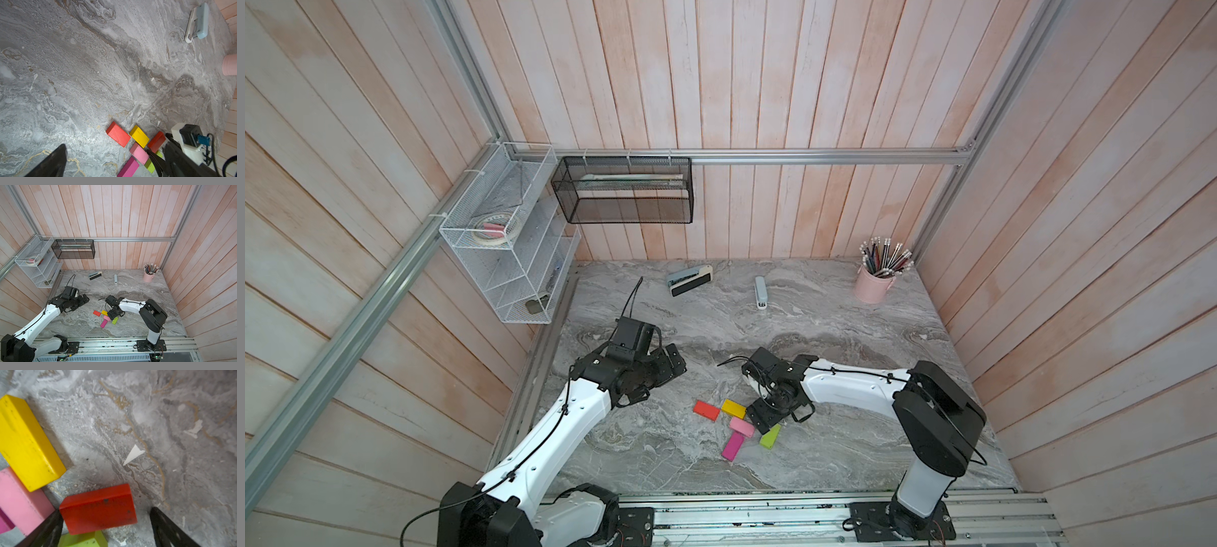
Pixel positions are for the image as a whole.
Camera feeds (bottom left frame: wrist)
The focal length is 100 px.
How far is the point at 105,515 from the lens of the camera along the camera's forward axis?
0.08m

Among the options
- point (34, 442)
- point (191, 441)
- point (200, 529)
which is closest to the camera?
point (34, 442)

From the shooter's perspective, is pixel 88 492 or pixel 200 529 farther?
pixel 200 529

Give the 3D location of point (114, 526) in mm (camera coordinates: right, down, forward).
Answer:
(-4, 53, 84)

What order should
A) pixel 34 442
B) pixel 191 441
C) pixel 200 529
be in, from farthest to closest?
pixel 200 529 → pixel 191 441 → pixel 34 442

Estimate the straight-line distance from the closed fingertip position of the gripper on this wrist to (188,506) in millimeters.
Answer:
77

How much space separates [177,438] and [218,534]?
11.0cm

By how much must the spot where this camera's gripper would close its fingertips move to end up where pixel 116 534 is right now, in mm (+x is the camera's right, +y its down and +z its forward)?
(8, 26, 12)

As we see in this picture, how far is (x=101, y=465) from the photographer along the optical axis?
0.09m

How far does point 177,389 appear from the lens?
7.5cm

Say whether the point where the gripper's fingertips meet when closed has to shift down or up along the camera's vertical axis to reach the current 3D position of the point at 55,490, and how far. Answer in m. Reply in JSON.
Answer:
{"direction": "up", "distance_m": 0.022}

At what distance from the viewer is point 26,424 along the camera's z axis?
0.195 ft

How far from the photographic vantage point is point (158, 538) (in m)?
0.09

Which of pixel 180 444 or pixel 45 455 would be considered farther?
pixel 180 444

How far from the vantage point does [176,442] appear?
8.5 cm

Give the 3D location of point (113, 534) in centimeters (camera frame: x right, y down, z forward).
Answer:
(-0.7, 7.6, 10.7)

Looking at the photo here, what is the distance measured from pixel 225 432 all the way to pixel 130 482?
3.21 inches

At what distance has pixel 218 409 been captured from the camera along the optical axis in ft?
0.27

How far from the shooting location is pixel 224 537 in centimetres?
11.8

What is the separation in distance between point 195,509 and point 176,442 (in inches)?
2.65

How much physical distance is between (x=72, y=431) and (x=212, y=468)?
0.394ft

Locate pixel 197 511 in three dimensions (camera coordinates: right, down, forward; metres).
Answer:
(0.075, 0.048, 0.106)

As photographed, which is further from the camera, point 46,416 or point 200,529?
point 200,529

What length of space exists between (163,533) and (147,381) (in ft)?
0.36

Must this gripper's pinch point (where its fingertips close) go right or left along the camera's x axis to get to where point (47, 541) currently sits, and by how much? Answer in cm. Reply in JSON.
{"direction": "left", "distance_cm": 4.6}

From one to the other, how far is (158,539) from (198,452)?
7.5 cm

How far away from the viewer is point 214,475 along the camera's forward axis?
9.6cm
